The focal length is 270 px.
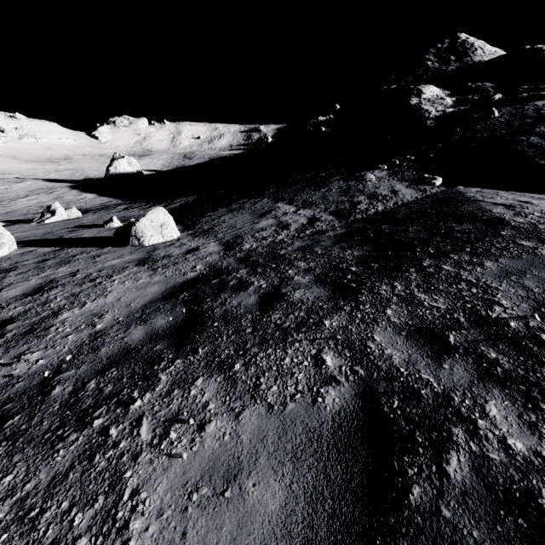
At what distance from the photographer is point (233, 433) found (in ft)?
6.54

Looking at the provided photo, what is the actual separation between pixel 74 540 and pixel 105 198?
32.2m

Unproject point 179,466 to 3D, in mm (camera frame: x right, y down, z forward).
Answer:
(-625, 1299, 1827)

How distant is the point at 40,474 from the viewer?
1.88 meters

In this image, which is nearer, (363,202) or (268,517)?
(268,517)

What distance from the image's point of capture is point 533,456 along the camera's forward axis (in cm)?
162

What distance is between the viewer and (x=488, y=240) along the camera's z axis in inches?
182

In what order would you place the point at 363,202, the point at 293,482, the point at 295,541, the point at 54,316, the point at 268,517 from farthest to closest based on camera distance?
the point at 363,202 → the point at 54,316 → the point at 293,482 → the point at 268,517 → the point at 295,541

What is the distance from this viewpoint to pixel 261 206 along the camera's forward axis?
11539 millimetres

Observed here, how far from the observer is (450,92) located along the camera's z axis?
77.8ft

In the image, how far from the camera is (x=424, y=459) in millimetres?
1694

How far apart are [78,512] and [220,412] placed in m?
0.98

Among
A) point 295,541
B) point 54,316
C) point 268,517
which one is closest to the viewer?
point 295,541

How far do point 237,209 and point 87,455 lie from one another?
35.6 feet

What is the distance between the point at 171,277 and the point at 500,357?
5144mm

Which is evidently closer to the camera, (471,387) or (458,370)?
(471,387)

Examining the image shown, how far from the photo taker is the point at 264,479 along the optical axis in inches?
66.9

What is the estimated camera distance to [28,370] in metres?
3.15

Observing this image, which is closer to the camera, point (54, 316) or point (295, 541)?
point (295, 541)

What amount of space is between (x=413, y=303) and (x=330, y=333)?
3.67 feet

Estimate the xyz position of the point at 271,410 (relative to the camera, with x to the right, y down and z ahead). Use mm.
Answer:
(-10, 1081, 2129)

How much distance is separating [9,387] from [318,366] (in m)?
3.26

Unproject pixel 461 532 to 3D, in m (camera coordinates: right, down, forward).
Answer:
(0.95, 1.31, 1.37)
